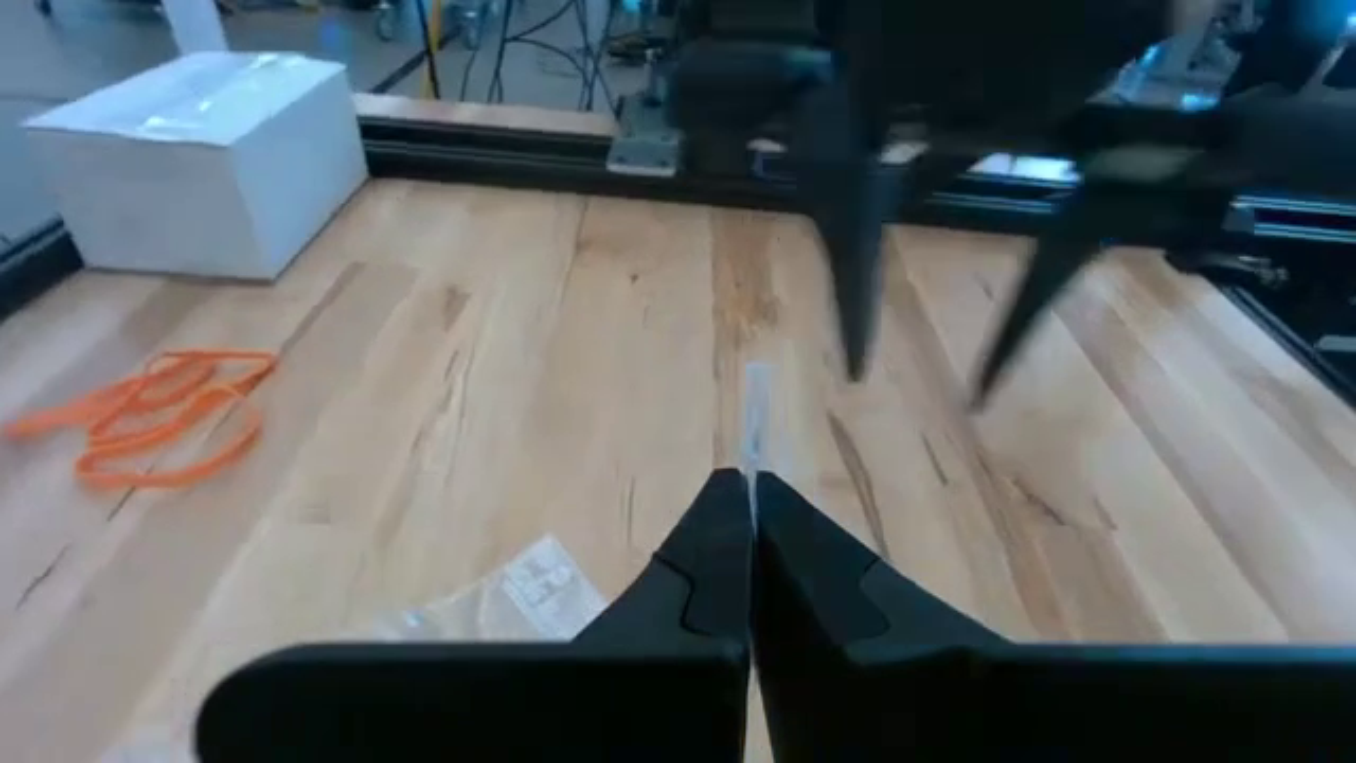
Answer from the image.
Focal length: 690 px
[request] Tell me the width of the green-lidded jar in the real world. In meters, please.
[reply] I can't answer that: there isn't a green-lidded jar in the photo.
